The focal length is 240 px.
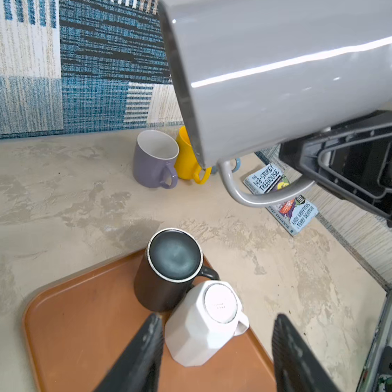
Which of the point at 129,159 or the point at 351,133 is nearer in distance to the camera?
the point at 351,133

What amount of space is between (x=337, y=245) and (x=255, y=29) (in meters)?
0.690

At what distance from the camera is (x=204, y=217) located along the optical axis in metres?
0.534

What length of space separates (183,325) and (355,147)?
0.880ft

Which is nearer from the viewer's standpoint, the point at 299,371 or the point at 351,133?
the point at 299,371

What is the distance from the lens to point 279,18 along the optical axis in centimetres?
9.1

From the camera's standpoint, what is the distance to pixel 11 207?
408 millimetres

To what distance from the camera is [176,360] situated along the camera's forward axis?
0.337m

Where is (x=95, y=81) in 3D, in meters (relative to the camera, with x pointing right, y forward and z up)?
(-0.215, 0.539, 0.233)

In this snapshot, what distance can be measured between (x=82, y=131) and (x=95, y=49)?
18.3 centimetres

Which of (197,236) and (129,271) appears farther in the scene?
(197,236)

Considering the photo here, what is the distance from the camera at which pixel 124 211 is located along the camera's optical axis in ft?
1.553

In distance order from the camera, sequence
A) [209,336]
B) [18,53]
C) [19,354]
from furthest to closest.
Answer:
[18,53] → [19,354] → [209,336]

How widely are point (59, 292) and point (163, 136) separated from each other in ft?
1.073

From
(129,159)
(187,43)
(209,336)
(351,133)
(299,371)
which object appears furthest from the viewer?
(129,159)

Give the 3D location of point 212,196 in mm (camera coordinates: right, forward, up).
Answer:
(43, 586, 0)

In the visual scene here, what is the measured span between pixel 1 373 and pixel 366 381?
1.828ft

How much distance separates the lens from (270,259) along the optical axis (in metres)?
0.520

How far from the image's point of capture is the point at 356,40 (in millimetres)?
96

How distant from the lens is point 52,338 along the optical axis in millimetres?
315

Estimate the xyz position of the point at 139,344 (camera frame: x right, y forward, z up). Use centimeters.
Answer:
(-1.6, 7.3, -4.1)

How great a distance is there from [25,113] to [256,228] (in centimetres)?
53.8

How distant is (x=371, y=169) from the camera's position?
152mm
